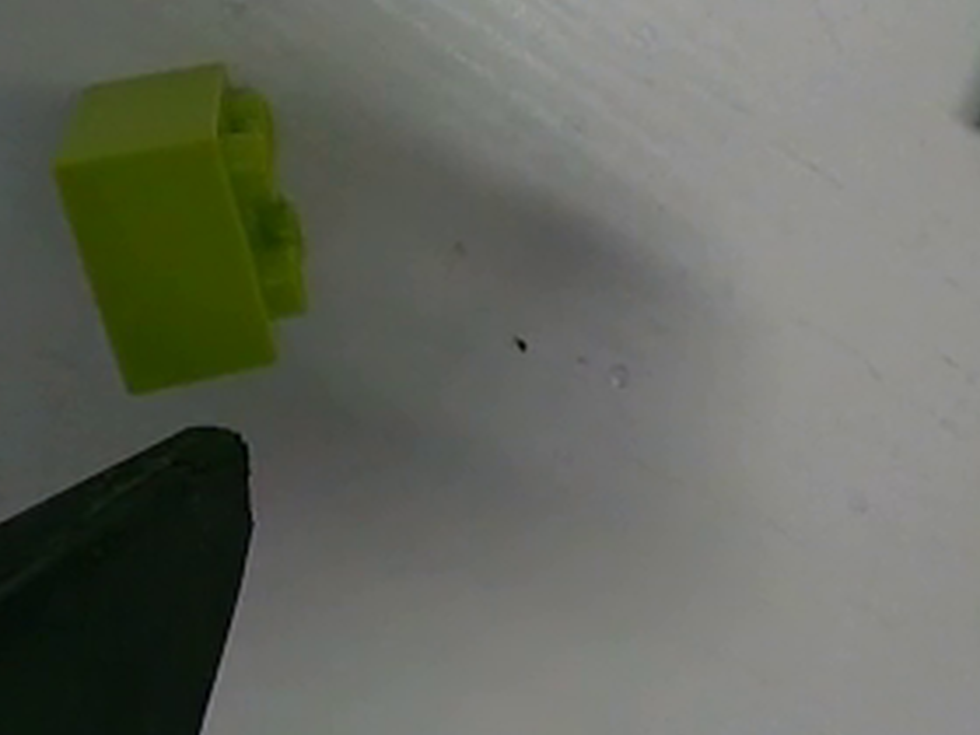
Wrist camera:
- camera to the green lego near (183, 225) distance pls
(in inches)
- about 6.5 in
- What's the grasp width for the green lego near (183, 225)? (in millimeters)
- about 26 mm
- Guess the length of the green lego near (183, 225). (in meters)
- about 0.040 m
